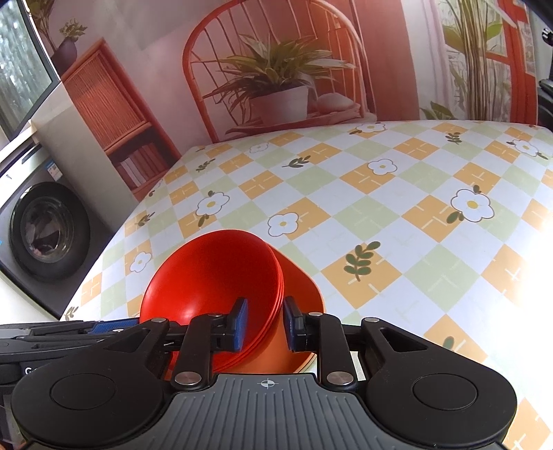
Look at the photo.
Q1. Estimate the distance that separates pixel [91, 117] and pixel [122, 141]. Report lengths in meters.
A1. 0.131

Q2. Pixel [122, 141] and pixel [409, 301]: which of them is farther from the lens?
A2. pixel [122, 141]

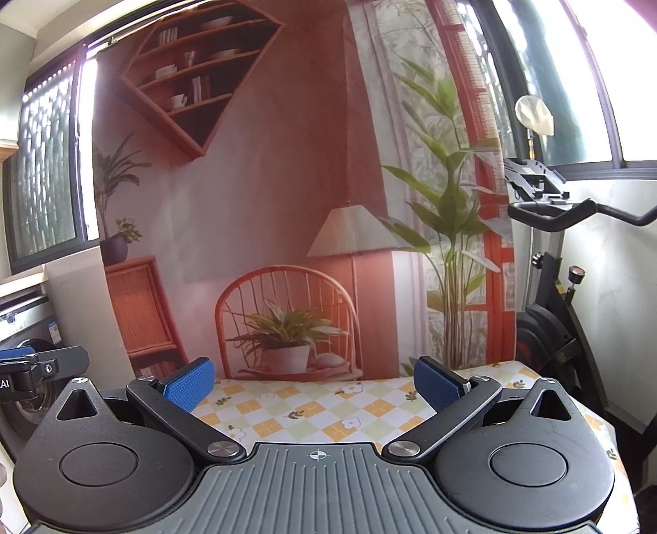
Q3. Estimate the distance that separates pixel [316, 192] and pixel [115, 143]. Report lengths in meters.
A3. 0.656

